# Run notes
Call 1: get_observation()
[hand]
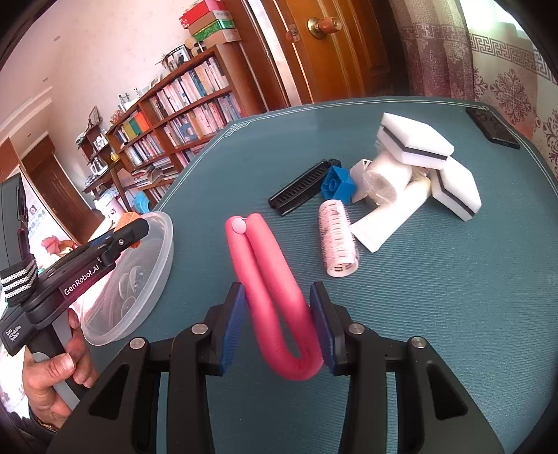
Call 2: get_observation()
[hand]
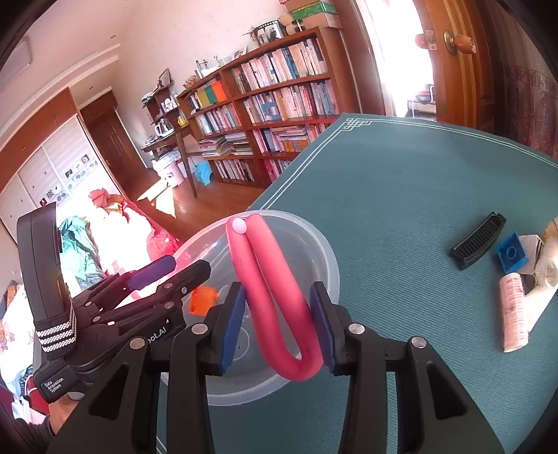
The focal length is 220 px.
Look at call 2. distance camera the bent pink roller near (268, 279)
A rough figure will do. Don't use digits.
eleven centimetres

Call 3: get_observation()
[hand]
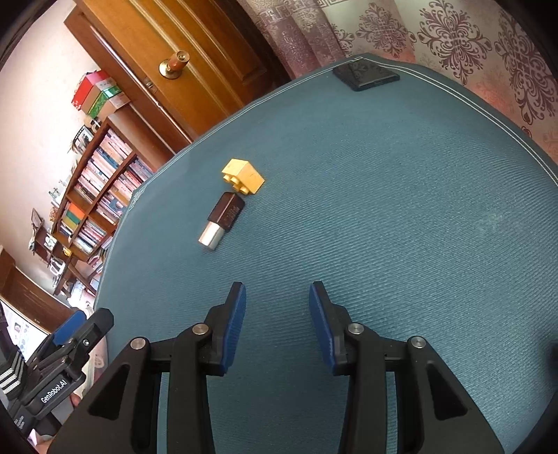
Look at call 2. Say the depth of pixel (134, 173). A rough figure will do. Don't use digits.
three hundred seventy-seven centimetres

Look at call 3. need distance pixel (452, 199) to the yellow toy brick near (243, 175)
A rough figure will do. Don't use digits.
eighteen centimetres

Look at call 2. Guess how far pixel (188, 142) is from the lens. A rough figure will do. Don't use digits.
two hundred thirteen centimetres

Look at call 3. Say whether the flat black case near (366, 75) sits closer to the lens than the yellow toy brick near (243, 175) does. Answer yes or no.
no

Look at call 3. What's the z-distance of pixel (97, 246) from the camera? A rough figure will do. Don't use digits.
one hundred forty-six centimetres

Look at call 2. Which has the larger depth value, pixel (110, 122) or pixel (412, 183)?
pixel (110, 122)

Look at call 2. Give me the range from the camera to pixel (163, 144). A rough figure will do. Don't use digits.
two hundred seven centimetres

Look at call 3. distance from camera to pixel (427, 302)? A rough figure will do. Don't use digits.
nine centimetres

